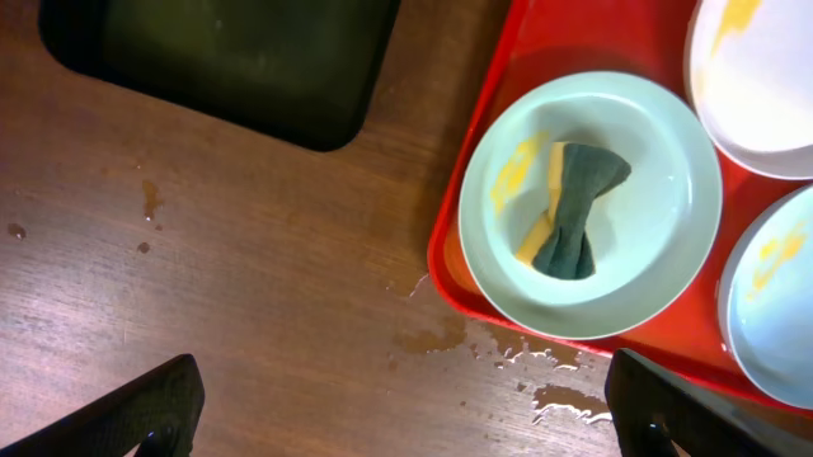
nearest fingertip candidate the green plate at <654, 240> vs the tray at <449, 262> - The tray
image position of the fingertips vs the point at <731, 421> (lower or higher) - Higher
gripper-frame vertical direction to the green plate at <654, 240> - Down
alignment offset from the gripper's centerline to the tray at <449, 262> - Right: 1.2 inches, down: 3.3 inches
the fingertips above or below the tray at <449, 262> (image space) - Below
